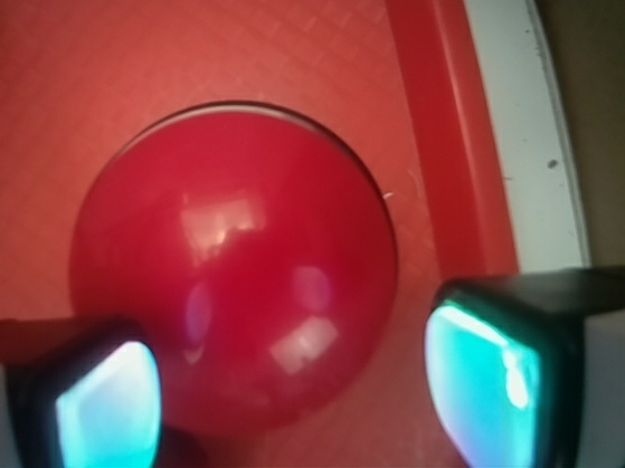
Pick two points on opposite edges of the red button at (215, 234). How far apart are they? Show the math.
Physical size ≈ 7.1 cm
Opposite edges: (135, 140), (344, 387)
Apparent size = √((344 − 135)² + (387 − 140)²) = 324 px
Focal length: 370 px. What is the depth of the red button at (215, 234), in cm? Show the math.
Distance = focal length × physical size / apparent size = 370 × 7.1 / 324 = 8.1 cm
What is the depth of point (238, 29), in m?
0.11
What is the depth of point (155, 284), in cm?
7.4
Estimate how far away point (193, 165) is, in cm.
7.5
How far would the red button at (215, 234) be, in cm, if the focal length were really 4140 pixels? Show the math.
Distance = focal length × physical size / apparent size = 4140 × 7.1 / 324 = 90.7 cm
